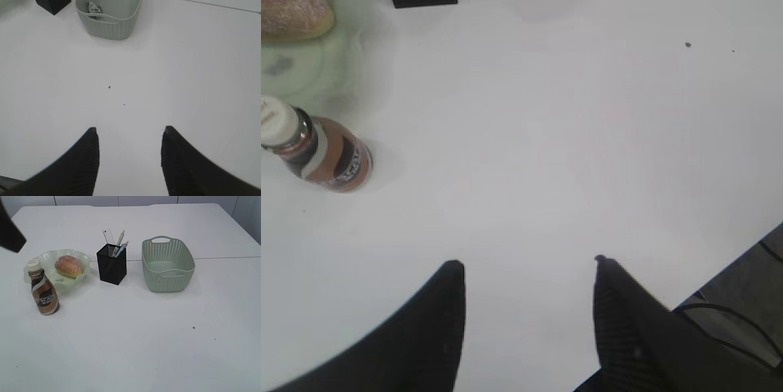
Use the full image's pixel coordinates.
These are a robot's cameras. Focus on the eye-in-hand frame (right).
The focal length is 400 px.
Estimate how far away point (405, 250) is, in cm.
41.6
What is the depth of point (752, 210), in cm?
46.1
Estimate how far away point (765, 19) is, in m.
0.498
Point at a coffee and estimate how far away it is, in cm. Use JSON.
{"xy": [322, 151], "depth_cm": 31.7}
